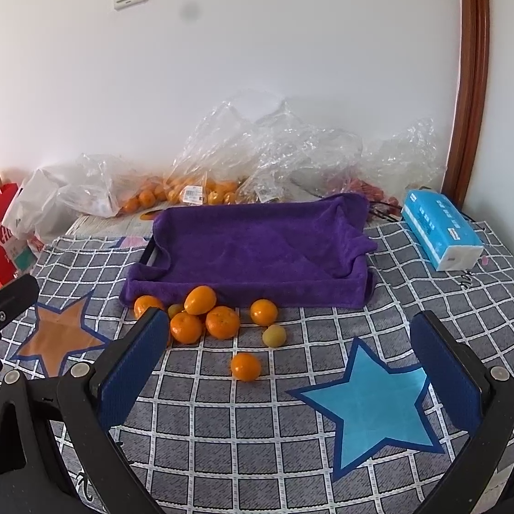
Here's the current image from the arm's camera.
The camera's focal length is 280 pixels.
how wide the loose orange near x=211, y=317 is? -> Roughly 4.2 cm.
Please compute the straight-line distance between the checked cloth near x=238, y=421 and the loose orange near x=211, y=317. -> Estimated: 12.9 cm.
The loose orange near x=211, y=317 or the checked cloth near x=238, y=421, which one's closer? -> It looks like the checked cloth is nearer.
